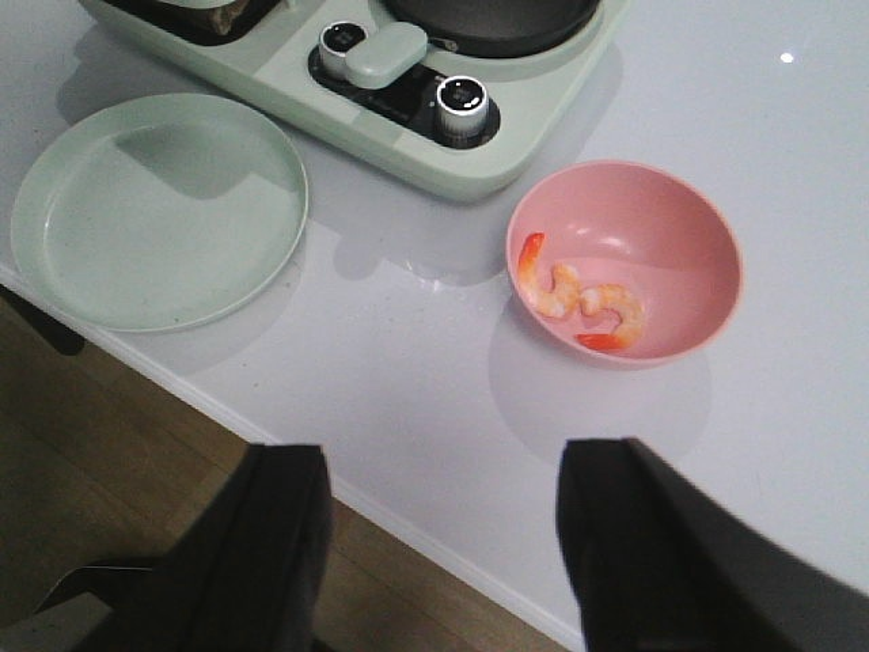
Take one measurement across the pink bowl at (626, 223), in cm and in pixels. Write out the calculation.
Actual size ≈ 13.0 cm
Edge pixels: (532, 189), (714, 335)
Size in pixels = √((714 − 532)² + (335 − 189)²) = 233 px
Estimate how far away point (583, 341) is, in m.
0.402
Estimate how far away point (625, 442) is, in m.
0.115
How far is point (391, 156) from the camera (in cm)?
41.5
